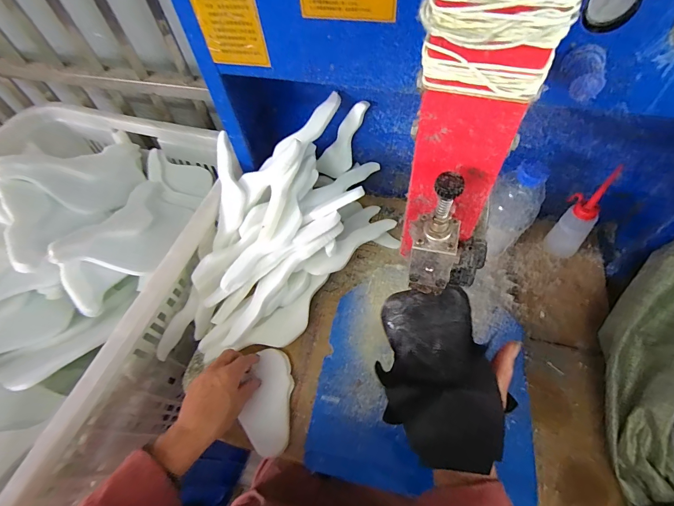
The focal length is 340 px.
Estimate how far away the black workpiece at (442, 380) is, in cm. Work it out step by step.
Opposite edges: (449, 286), (481, 475)
Real span: about 20.4 cm
Span in the image = sqrt((481 - 449)^2 + (475 - 286)^2) = 192 px
Depth = focal length * real span / span in the image = 340 * 20.4 / 192 = 36.1 cm
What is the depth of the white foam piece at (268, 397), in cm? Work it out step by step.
Opposite edges: (270, 348), (261, 457)
Real span: about 16.3 cm
Span in the image = sqrt((270 - 261)^2 + (457 - 348)^2) = 109 px
Depth = focal length * real span / span in the image = 340 * 16.3 / 109 = 50.8 cm
